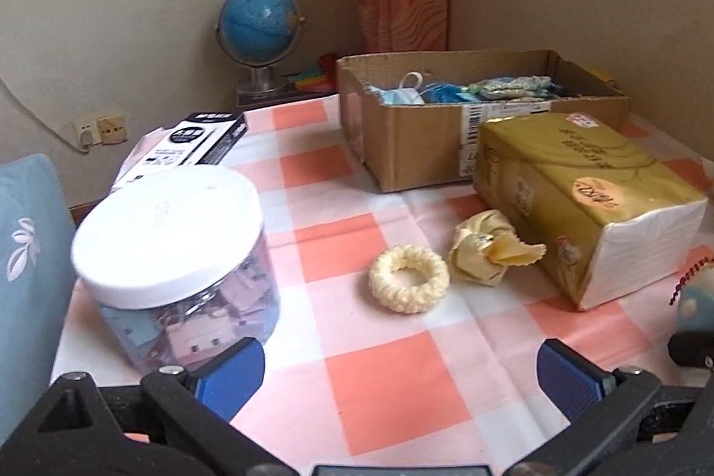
Which of these is tinier in real life, the cream scrunchie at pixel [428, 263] or the globe?
cream scrunchie

To bring the globe over to the white lid, does the robot need to move it down or up in the image?
down

To reach the cream scrunchie, does the white lid need to go left or right, judging by the image?
right

In the wrist camera image, does the gold tissue pack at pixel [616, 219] need to be moved right or left to be at the white lid?
left

Which way must the cardboard box at pixel [407, 146] move to reach the globe, left or right?
left

On the screen, to get to the globe, which vertical direction does the cardboard box at pixel [407, 146] need to take?
up

With respect to the image's vertical axis, is the cream scrunchie displaced down or up from the cardboard box at pixel [407, 146]?
down

For moving the gold tissue pack to the cardboard box at pixel [407, 146], state the direction in the image: up or down.
up

